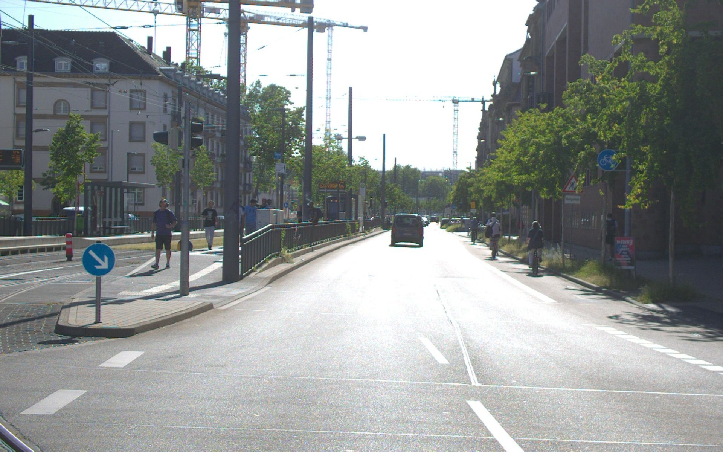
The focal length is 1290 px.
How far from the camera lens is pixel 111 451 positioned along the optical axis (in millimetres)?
8766

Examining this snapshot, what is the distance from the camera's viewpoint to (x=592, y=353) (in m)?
16.9

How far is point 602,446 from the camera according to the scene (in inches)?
374

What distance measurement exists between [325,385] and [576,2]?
67.0 metres

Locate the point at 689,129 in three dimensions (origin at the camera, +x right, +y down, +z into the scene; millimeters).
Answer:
(7086, -1966, 27685)

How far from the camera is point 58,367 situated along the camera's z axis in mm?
13488

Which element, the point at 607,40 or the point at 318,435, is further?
the point at 607,40

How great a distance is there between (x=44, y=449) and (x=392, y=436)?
2527 mm

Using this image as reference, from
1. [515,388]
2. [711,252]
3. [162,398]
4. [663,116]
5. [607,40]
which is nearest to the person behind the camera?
[162,398]

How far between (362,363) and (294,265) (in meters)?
23.2

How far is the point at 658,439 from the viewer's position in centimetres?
981

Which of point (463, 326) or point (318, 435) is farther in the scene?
point (463, 326)

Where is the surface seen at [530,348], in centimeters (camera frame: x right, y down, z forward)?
(231, 170, 1745)

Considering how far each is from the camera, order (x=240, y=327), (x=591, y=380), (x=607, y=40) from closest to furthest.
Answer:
(x=591, y=380) < (x=240, y=327) < (x=607, y=40)

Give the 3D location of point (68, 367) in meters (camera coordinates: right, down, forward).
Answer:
(-3.04, 1.51, 13.50)

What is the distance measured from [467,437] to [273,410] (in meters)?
1.99

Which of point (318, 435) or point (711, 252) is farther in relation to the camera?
point (711, 252)

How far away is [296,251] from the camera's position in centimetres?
3999

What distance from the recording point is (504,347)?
17.4m

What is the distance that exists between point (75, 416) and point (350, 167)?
193ft

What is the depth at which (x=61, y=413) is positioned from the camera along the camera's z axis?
1048 cm

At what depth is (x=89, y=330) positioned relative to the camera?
54.1 ft

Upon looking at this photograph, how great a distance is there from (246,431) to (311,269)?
2976 cm
